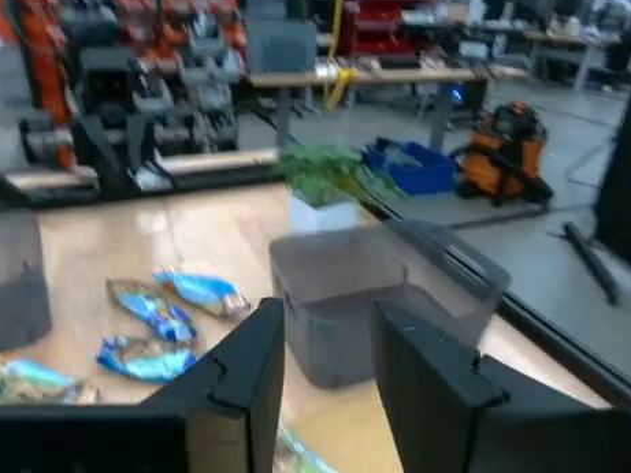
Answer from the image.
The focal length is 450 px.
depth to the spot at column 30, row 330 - 39 cm
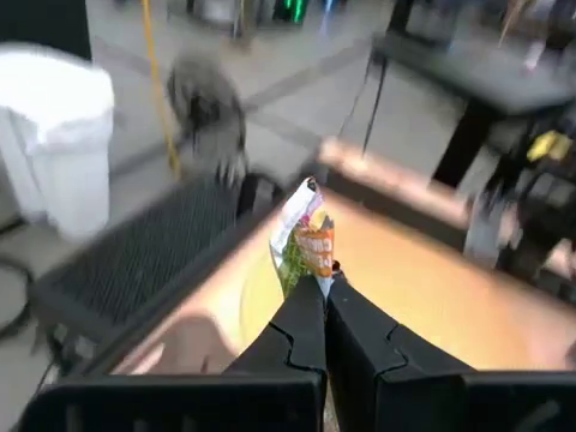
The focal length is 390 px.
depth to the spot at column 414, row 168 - 264 cm
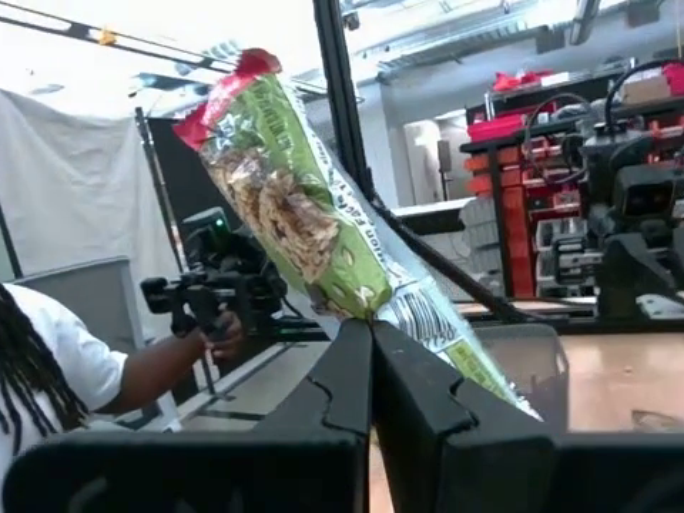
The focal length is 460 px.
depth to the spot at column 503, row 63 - 444 cm
